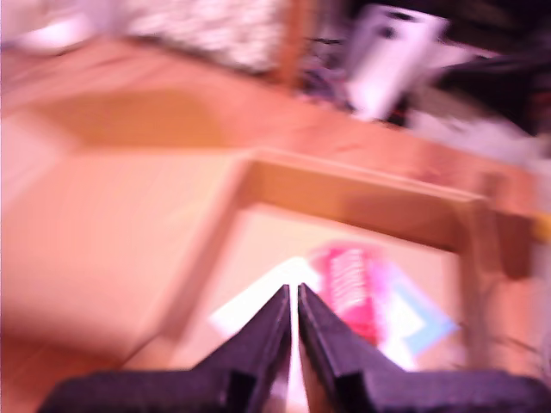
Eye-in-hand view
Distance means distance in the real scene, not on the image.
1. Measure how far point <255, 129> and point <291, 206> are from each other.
5.9 inches
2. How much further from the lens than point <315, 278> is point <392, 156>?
5.2 inches
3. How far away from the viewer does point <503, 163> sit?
18.6 inches
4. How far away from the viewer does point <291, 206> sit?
14.9 inches
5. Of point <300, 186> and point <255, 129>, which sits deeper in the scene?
point <255, 129>
